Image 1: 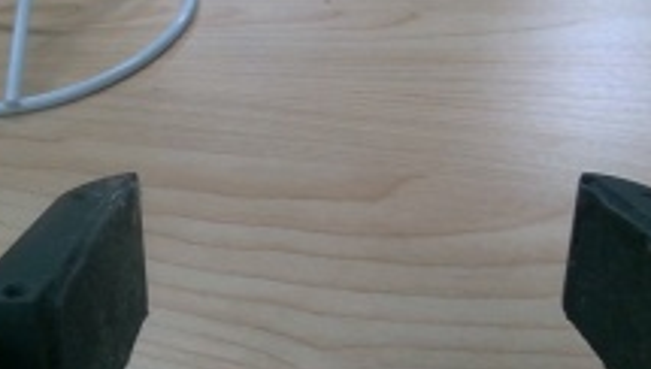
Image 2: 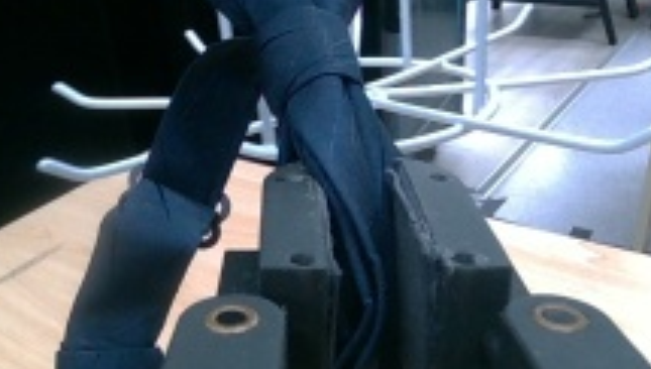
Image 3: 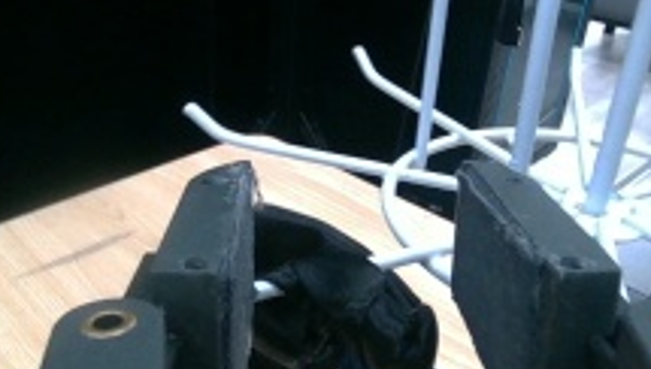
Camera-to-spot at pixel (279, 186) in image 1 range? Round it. 22 cm, roughly.
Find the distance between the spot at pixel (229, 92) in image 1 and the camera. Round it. I'd say 25 cm.
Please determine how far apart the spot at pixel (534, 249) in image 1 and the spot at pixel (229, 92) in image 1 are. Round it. Somewhere around 13 cm.
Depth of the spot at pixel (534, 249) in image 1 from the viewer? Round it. Estimated at 19 cm.
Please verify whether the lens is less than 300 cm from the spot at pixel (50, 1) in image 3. Yes.
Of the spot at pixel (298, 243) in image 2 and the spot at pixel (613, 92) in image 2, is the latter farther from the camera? Yes.
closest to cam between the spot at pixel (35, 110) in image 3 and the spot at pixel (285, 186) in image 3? Going with the spot at pixel (285, 186) in image 3.
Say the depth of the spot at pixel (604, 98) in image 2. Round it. Estimated at 246 cm.
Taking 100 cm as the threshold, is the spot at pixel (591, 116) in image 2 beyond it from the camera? Yes.
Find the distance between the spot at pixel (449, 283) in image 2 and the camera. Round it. 7 cm or so.
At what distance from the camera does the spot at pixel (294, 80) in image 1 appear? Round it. It's about 25 cm away.
